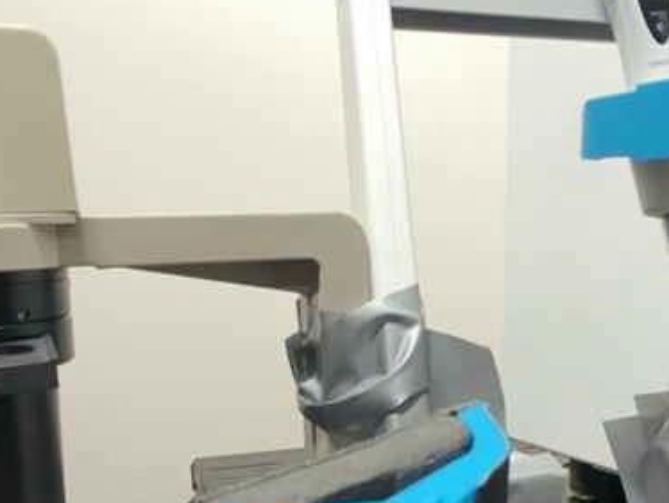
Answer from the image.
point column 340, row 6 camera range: 39.2cm
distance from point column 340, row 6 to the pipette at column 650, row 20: 14.4cm
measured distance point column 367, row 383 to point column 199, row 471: 53.3cm
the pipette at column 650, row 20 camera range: 35.7cm
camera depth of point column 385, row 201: 34.9cm
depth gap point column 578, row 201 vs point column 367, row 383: 32.1cm
